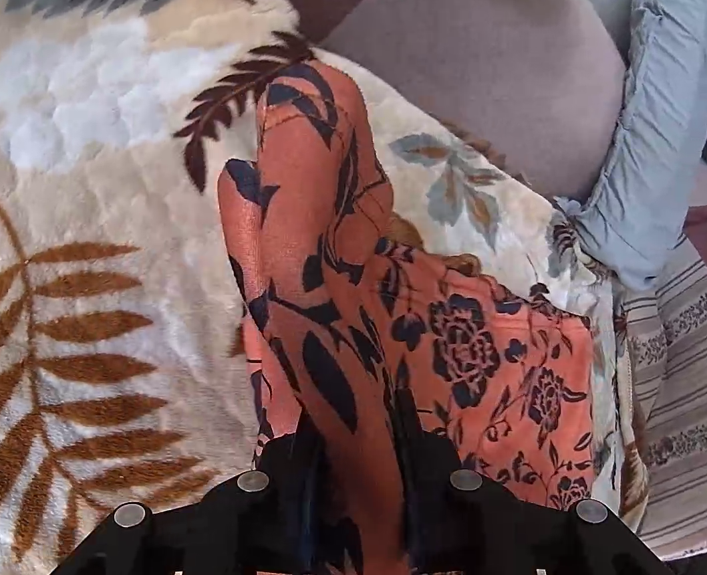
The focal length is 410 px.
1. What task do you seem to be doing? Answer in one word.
Folding
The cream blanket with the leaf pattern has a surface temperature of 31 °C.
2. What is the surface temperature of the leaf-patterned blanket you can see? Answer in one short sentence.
The blanket's surface temperature is 31 °C.
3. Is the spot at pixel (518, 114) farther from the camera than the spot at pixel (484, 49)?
yes
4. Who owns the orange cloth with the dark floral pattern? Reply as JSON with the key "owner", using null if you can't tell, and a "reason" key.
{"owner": null, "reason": "The photo doesn't show who owns the cloth."}
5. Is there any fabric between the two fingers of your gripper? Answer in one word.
Yes
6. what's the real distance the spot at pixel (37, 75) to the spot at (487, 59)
38.1 cm or so.
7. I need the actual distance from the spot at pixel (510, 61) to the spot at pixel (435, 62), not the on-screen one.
About 8.4 cm apart.
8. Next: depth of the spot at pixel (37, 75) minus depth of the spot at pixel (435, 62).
-16.1 cm.
